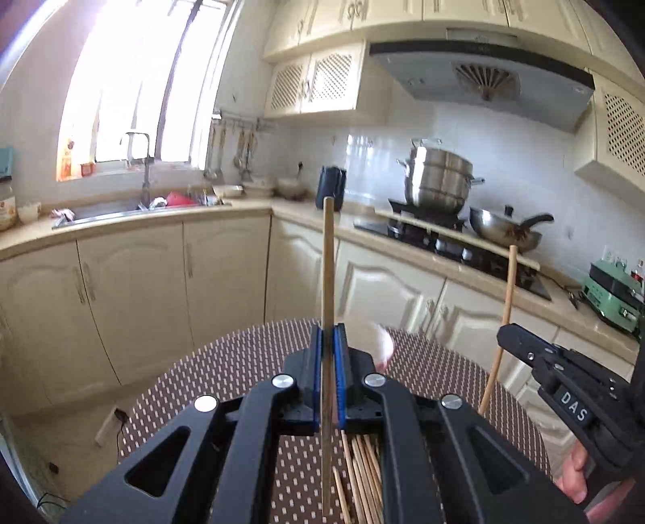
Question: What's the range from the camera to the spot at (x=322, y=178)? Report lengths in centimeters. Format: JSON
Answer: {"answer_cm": 121.5}

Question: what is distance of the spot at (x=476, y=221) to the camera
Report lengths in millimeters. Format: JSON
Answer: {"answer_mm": 769}

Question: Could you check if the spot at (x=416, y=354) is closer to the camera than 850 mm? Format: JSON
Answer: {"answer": true}

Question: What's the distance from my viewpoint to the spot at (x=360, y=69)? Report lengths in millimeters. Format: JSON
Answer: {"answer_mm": 933}

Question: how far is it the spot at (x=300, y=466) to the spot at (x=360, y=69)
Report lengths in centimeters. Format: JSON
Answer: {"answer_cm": 143.0}

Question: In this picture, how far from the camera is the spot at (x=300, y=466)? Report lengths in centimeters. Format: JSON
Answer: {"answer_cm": 19.9}

